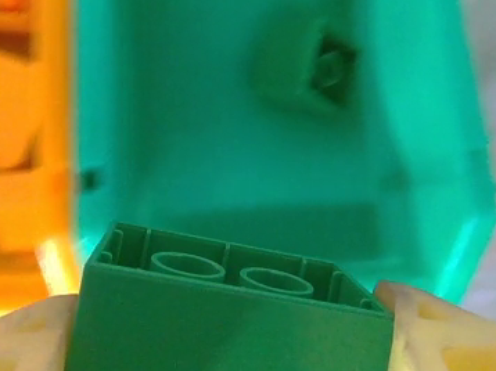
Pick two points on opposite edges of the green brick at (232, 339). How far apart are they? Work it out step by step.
True size ≈ 4.1 cm
Edges: (76, 312), (387, 367)
Size in the image = √((387 - 76)² + (367 - 312)²) = 316 px
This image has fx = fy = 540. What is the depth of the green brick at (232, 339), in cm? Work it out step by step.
Depth = focal length × true size / size in the image = 540 × 4.1 / 316 = 7.0 cm
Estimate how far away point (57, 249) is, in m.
0.153
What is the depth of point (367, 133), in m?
0.232
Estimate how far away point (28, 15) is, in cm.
22.8
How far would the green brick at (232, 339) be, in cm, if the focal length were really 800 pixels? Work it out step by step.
Depth = focal length × true size / size in the image = 800 × 4.1 / 316 = 10.4 cm
